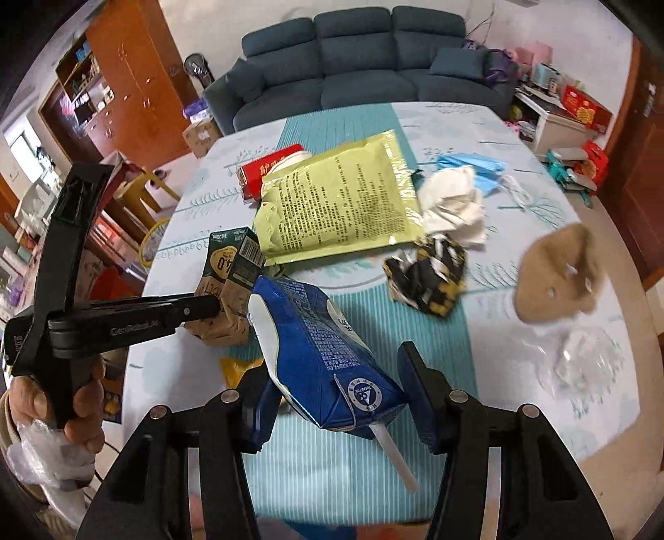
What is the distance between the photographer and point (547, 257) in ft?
0.638

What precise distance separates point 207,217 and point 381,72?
181.5 cm

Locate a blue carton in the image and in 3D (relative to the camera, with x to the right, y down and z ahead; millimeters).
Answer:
(316, 349), at (-9, 24, 90)

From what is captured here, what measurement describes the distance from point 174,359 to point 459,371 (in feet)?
0.944

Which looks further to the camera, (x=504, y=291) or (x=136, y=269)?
(x=136, y=269)

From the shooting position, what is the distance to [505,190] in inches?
11.09

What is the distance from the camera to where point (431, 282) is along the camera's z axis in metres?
0.183

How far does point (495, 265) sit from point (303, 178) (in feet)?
0.690

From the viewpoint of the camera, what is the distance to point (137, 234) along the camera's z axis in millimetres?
1072

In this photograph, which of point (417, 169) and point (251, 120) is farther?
point (251, 120)

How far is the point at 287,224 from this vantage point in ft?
0.725

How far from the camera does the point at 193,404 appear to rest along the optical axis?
0.203 m

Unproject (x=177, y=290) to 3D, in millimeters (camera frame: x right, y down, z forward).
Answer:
(-210, 7, 276)

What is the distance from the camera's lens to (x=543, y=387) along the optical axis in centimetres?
16.2

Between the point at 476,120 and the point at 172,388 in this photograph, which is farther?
the point at 476,120

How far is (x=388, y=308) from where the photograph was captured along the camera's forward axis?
0.743 feet

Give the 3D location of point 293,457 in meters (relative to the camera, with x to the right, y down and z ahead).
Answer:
(-0.040, 0.143, 0.173)

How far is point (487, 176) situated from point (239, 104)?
177.9cm
